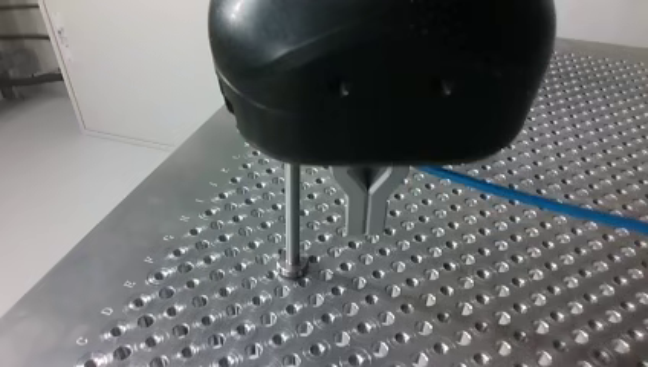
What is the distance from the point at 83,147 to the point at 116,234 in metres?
1.509

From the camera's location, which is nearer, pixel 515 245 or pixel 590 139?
pixel 515 245

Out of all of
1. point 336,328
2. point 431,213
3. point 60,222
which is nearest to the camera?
point 336,328

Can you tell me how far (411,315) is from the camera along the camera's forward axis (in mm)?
255

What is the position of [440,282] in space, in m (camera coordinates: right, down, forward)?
(0.066, 0.050, 0.276)

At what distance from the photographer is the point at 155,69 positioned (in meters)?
1.405

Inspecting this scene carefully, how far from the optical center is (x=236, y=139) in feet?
1.288

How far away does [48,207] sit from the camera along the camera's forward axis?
1.374 m

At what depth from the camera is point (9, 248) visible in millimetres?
1247

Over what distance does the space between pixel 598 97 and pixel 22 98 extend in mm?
2069

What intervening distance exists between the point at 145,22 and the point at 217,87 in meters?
0.260

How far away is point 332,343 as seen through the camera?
0.240 metres

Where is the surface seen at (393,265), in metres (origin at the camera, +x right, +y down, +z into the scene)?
(0.040, 0.042, 0.286)

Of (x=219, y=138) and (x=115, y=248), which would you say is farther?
(x=219, y=138)

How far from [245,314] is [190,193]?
117 millimetres

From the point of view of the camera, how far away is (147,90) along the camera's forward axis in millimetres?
1467

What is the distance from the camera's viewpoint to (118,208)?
12.38 inches

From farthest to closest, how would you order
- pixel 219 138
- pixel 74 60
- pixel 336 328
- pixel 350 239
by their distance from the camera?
pixel 74 60
pixel 219 138
pixel 350 239
pixel 336 328

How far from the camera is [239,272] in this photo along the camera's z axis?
27.4 centimetres

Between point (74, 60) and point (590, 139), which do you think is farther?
point (74, 60)

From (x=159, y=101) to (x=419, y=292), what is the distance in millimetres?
1394

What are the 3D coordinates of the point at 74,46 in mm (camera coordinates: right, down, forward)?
(-790, -469, 1444)

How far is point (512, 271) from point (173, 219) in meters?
0.219
